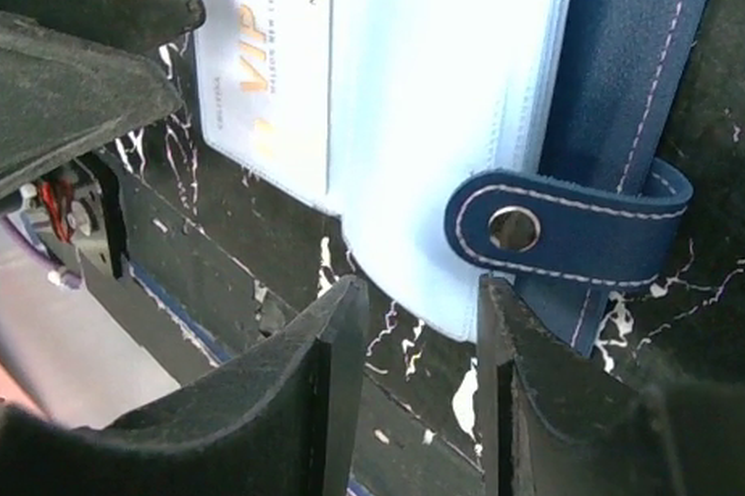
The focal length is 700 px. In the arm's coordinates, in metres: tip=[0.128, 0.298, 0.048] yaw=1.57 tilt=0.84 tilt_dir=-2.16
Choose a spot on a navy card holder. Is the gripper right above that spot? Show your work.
Navy card holder: at (565, 226)
Where the gripper would land: (459, 267)
Gap right in the picture ≈ 0.028 m
Gap up in the picture ≈ 0.021 m
Picture right, in the arm's axes = (cos(yaw), sin(yaw)) = (cos(1.57), sin(1.57)) = (0.001, 1.000)
Picture up, in the arm's axes = (-sin(yaw), cos(yaw)) = (-1.000, 0.001)
Move = gap right * picture right + gap up * picture up = 0.028 * (0.001, 1.000) + 0.021 * (-1.000, 0.001) = (-0.021, 0.028) m
Goal = tip + move = (0.128, 0.298) + (-0.021, 0.028) = (0.107, 0.326) m
Distance to move = sqrt((-0.021)^2 + 0.028^2) = 0.035 m
Lined up (within 0.02 m)? 0.035 >= 0.02, so no
